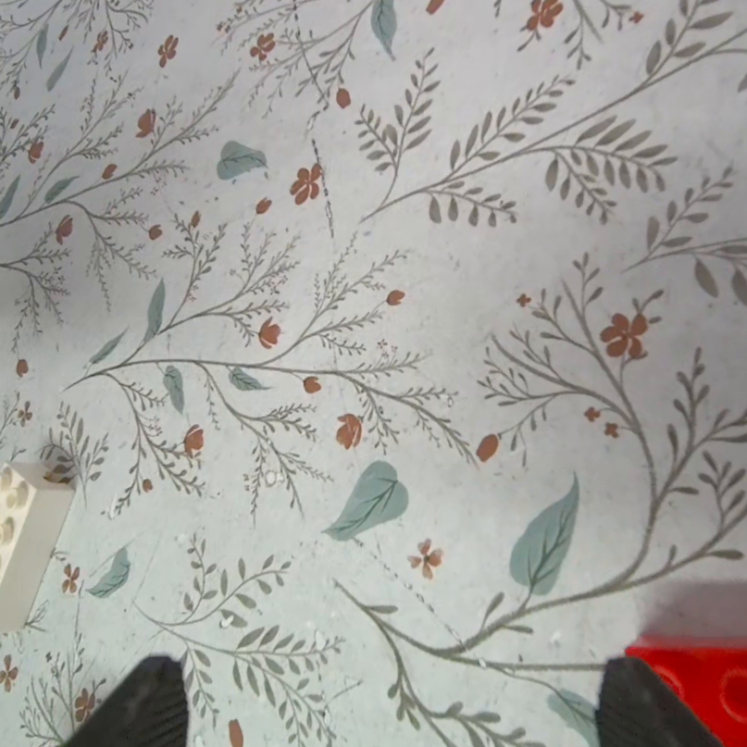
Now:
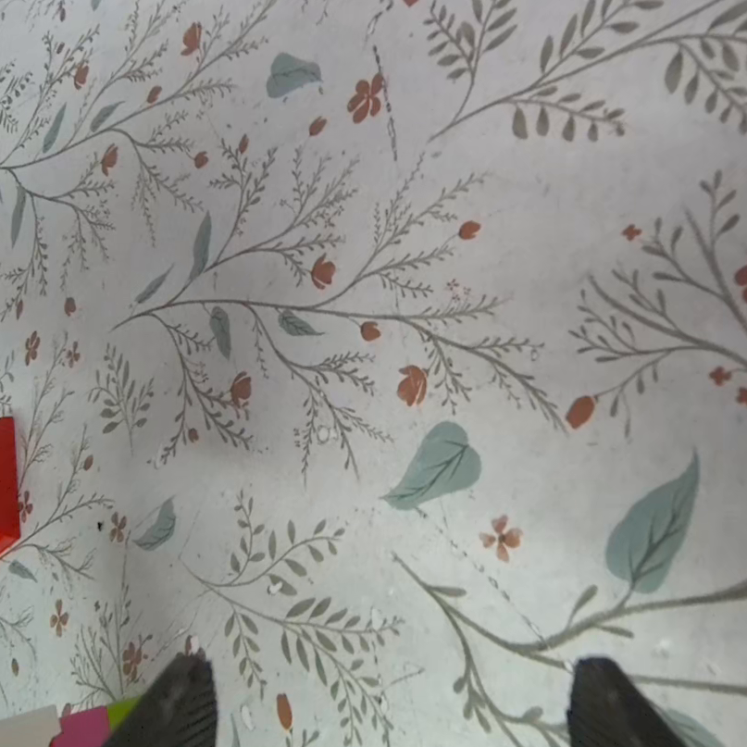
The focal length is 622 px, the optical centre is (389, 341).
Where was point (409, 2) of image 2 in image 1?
[342, 104]
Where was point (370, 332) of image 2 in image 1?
[312, 386]
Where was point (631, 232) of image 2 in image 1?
[523, 300]
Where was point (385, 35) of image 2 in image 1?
[322, 131]
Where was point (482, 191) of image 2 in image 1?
[405, 265]
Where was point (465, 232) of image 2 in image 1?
[392, 299]
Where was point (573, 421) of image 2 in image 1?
[482, 456]
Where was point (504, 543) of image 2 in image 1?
[428, 563]
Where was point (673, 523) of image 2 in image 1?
[560, 535]
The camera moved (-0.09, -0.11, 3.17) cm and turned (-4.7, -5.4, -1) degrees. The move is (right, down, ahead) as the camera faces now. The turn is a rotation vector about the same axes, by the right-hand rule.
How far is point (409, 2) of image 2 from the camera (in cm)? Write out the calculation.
Match in image 1: (342, 104)
Lens distortion: small, but non-square pixels can throw off triangulation
Depth by eye ~ 22.1 cm
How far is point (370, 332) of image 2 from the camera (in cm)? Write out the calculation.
Match in image 1: (312, 386)
Lens distortion: small
With the camera's turn undone = (312, 386) rotated by (4.7, 5.4, 1) degrees = (371, 334)
Disparity in y = 334 - 332 = 2 px, too small to triangulate
Depth by eye ~ 20.5 cm
